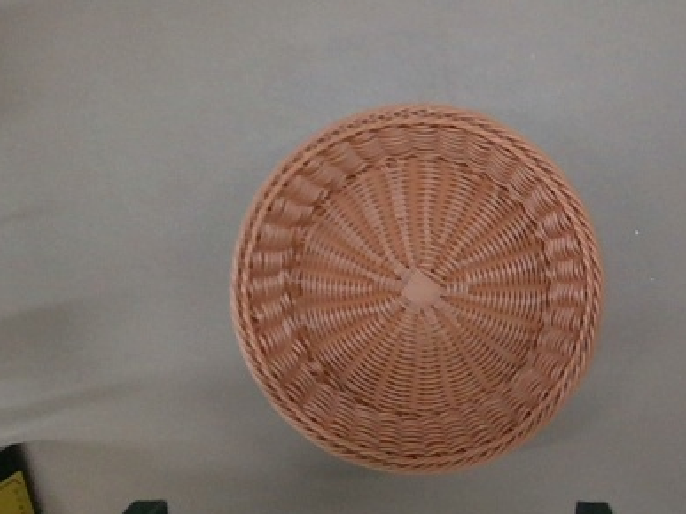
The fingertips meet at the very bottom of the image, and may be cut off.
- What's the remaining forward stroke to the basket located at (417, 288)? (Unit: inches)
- 17 in.
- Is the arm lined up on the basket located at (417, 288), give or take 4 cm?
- Yes.
